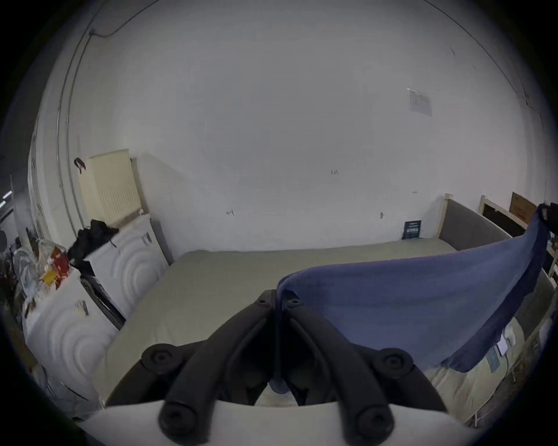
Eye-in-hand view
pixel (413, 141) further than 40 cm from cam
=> Yes
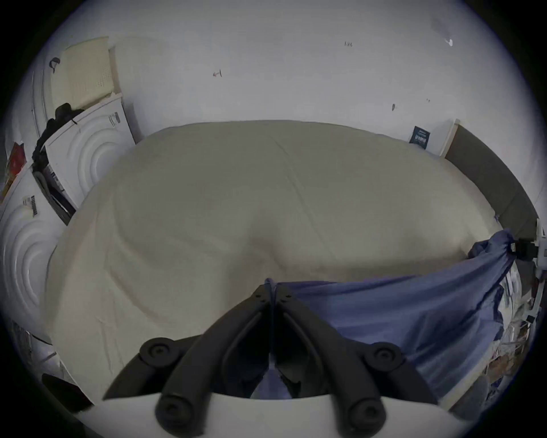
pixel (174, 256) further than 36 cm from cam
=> No
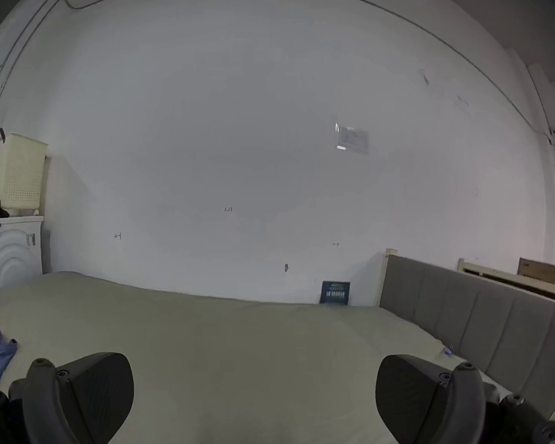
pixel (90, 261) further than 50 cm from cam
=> Yes
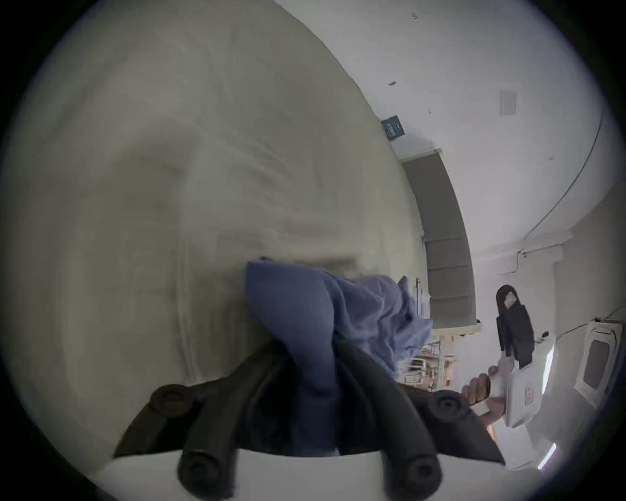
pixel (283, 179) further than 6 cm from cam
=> Yes
